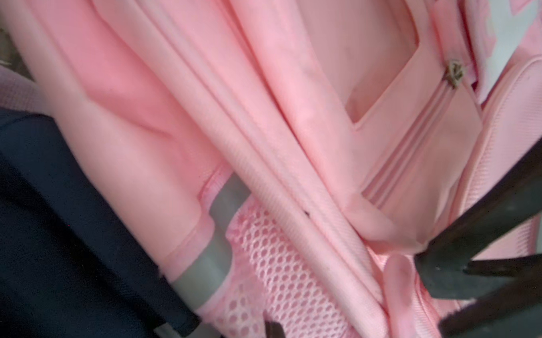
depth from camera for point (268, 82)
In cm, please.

8.1 centimetres

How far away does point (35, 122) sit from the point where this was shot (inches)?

3.1 inches

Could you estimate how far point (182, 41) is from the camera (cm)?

6.5 centimetres

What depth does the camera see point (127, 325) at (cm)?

9.0 centimetres

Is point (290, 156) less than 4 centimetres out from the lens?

no

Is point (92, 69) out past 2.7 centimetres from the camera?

yes

